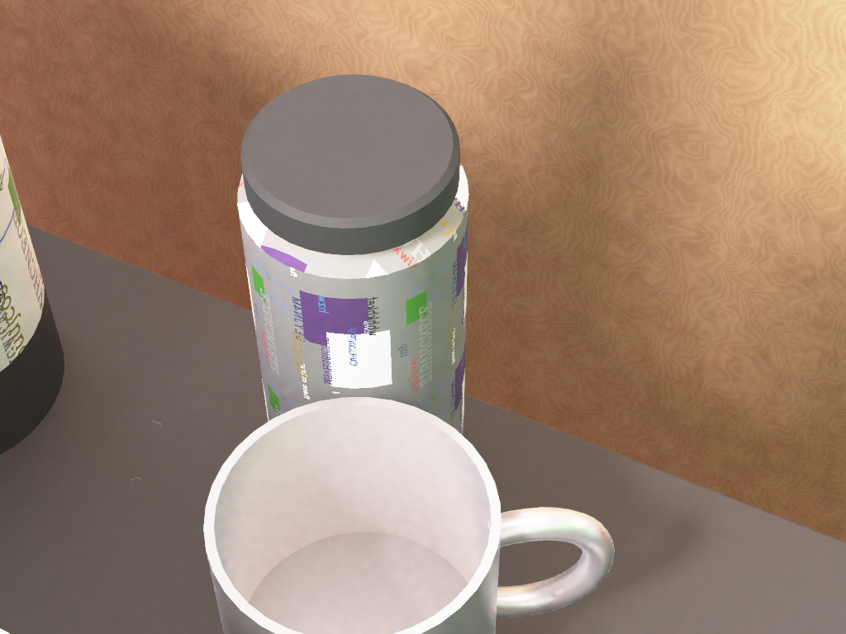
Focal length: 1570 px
> how far is the jar seen at [357, 246] from the mug seen at [377, 529] in real life
Approximately 13.7 centimeters.
> Tell me: the mug seen at [377, 529] or the jar seen at [357, 246], which is nearer the camera?
It looks like the jar is nearer.
> Tell me which of pixel [335, 66] and pixel [245, 204] is more distant from the lens.
My answer is pixel [335, 66].
> If you stretched a string from pixel [325, 621] straight to pixel [236, 298], how long would it be?
Around 77.6 centimeters, point to point.
> What's the distance to pixel [274, 503] from the camera position?
It's 50.7 centimeters away.
